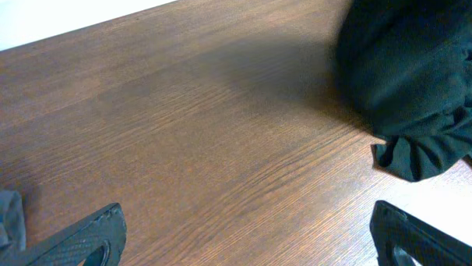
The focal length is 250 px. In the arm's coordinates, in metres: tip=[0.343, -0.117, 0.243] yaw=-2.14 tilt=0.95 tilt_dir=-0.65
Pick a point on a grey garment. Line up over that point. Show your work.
Grey garment: at (12, 228)
Going straight down, the gripper lands at: (226, 246)
Error right in the image: about -0.242 m
Error up in the image: about 0.015 m
Image right, in the arm's axes = (cos(yaw), sin(yaw)) = (cos(-2.14), sin(-2.14)) = (-0.539, -0.842)
Image up, in the arm's axes = (-sin(yaw), cos(yaw)) = (0.842, -0.539)
Move = error right * image right + error up * image up = -0.242 * (-0.539, -0.842) + 0.015 * (0.842, -0.539) = (0.143, 0.196) m
Target = tip + move = (0.343, -0.117) + (0.143, 0.196) = (0.486, 0.079) m
Length of the move = sqrt(0.143^2 + 0.196^2) = 0.243 m
Lined up before the move (within 0.02 m)? 0.243 >= 0.02, so no
